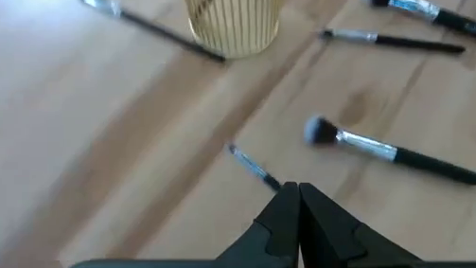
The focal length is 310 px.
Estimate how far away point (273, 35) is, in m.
0.263
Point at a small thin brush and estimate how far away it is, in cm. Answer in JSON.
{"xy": [354, 35], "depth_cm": 27.0}
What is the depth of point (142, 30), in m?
0.265
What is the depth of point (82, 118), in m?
0.237
